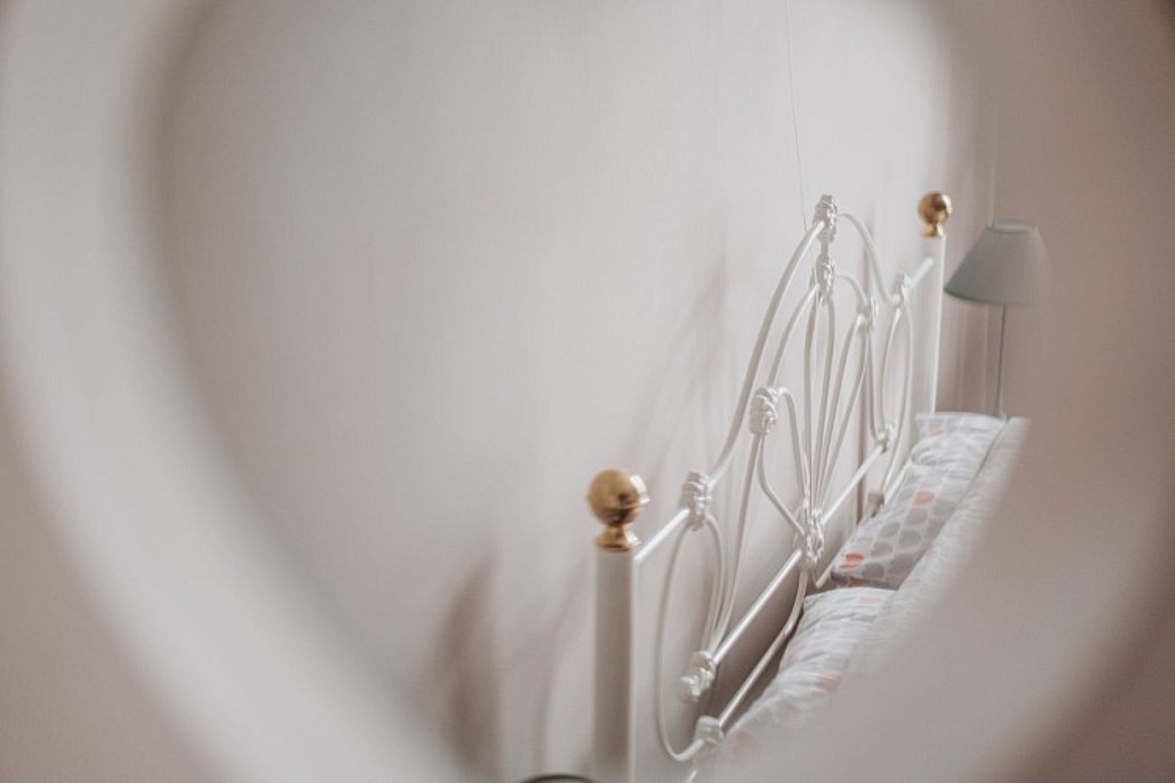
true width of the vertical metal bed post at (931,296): 6 centimetres.
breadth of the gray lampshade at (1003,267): 23 centimetres.
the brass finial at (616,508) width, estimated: 8 centimetres.
